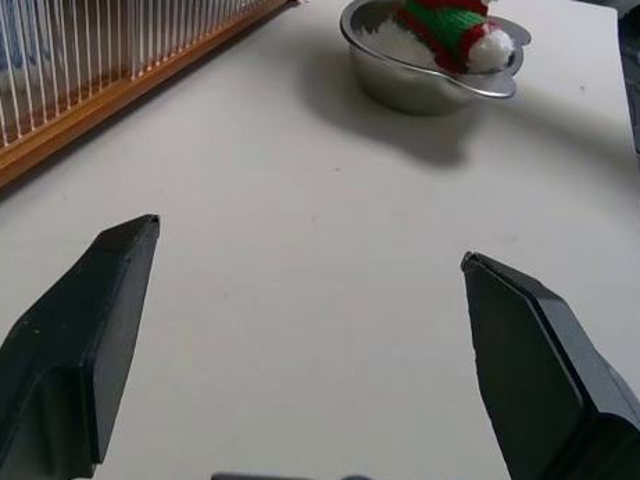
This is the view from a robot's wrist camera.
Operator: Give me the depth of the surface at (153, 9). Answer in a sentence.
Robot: The surface at (153, 9) appears at a camera distance of 29.6 cm.
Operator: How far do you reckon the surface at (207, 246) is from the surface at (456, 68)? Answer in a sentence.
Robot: The Euclidean distance from the surface at (207, 246) to the surface at (456, 68) measures 21.7 cm.
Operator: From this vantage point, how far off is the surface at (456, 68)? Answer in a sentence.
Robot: The depth at the surface at (456, 68) is 37.1 cm.
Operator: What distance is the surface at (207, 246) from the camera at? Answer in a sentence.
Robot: Seen from the camera, the surface at (207, 246) lies at a depth of 26.5 cm.
